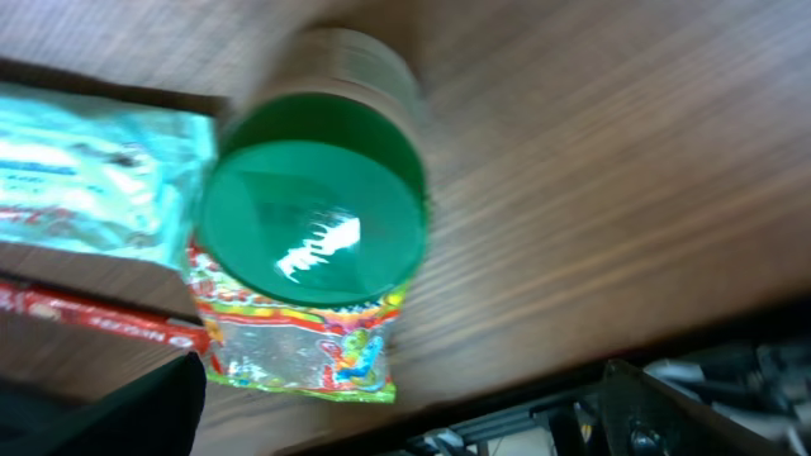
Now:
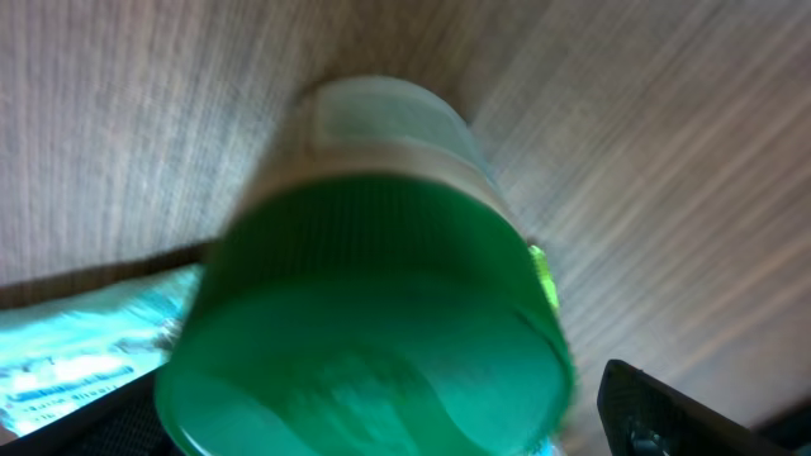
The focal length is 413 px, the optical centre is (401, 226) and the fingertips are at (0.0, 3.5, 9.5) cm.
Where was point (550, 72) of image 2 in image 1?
[485, 89]
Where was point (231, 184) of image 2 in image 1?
[230, 61]
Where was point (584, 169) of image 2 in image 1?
[479, 162]
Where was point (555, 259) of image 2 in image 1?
[435, 217]
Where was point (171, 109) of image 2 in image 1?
out of view
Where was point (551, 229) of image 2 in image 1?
[443, 194]
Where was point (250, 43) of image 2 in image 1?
out of view
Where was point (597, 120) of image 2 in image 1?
[498, 134]
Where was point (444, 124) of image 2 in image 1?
[408, 93]
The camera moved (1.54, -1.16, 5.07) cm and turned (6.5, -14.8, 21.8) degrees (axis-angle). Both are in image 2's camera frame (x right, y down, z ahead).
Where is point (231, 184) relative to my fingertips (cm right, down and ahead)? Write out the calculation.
In image 1: (230, 61)
Lens distortion: small
Corrected for the turn = (230, 61) rotated by (-6.5, 14.8, -21.8) degrees = (312, 171)
Disparity in x = 312 - 231 = 81 px
Pixels from centre = 312 - 401 = -89 px
Depth = (focal length × move right - pixels from centre × move ahead) / disparity = (413 × 1.54 - (-89) × 5.07) / 81 = (636.02 - (-451.23)) / 81 = 1087.25 / 81 = 13.4 cm
Right of the camera = (x - centre x) × depth / focal length = (231 - 401) × 13.4 / 413 = -5.5 cm
Down from the camera = (y - centre y) × depth / focal length = (184 - 226) × 13.4 / 413 = -1.4 cm
Offset = (right, down, depth) - fingertips = (-5.5, -1.4, 13.4) - (0.0, 3.5, 9.5) = (-5.5, -4.9, 3.9) cm
Is that point where the fingertips would close? no
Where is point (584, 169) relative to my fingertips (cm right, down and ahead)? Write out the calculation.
In image 1: (479, 162)
Lens distortion: small, but the point shifts too little to triangulate reliably
Depth ≈ 13.9 cm
Right of the camera = (x - centre x) × depth / focal length = (584 - 401) × 13.9 / 413 = 6.2 cm
Down from the camera = (y - centre y) × depth / focal length = (169 - 226) × 13.9 / 413 = -1.9 cm
Offset = (right, down, depth) - fingertips = (6.2, -1.9, 13.9) - (0.0, 3.5, 9.5) = (6.2, -5.4, 4.4) cm
Is that point where the fingertips would close? no
